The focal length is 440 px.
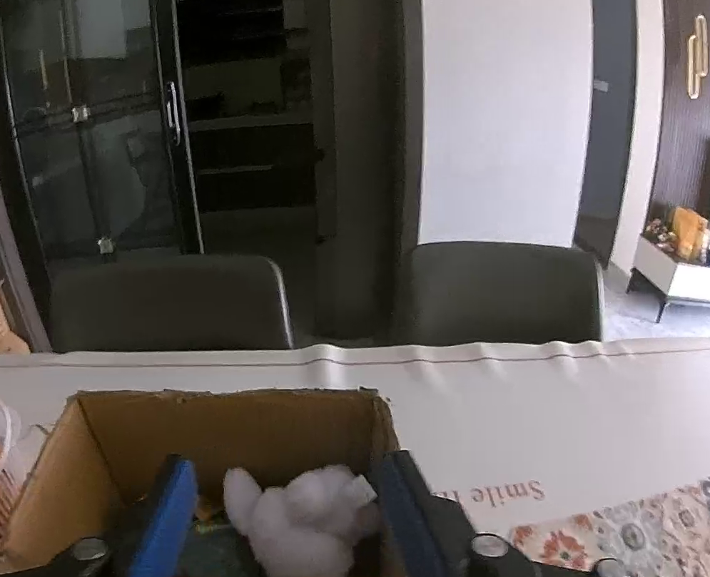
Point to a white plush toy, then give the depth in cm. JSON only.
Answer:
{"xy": [302, 521], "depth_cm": 24.9}

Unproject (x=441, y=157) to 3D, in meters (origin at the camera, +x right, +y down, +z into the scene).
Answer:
(0.275, -0.409, 1.313)

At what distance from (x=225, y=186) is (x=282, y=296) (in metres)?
2.733

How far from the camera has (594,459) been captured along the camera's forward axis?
0.424 m

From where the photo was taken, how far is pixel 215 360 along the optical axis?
0.565 metres

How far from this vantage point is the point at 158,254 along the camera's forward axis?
4.843 feet

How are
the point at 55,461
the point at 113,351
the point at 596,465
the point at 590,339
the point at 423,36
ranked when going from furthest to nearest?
the point at 423,36, the point at 590,339, the point at 113,351, the point at 596,465, the point at 55,461

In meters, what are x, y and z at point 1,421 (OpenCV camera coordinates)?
(-0.383, 0.136, 0.350)

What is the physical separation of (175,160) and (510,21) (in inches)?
45.71

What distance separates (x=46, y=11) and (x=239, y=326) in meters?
1.393

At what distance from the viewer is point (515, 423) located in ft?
1.571

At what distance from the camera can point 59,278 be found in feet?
1.851

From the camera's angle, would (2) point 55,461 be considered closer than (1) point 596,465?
Yes

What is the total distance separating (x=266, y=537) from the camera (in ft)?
0.817

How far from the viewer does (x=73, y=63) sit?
3.655 ft

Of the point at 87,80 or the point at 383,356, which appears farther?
the point at 87,80

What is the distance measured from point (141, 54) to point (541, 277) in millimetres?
1294

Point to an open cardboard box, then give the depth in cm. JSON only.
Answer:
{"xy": [80, 471], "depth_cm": 26.2}

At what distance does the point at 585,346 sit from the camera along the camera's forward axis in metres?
0.623
